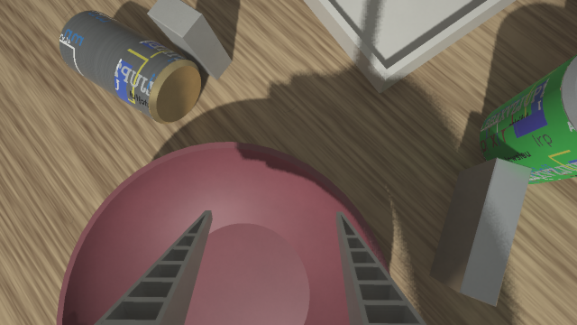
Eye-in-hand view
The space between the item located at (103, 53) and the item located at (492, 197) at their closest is 10.2 inches.
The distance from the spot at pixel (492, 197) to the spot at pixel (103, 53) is 13.1 inches.
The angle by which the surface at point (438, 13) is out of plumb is 90°.
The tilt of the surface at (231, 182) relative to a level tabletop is 42°.
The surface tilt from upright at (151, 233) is 48°.
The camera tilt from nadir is 13°.
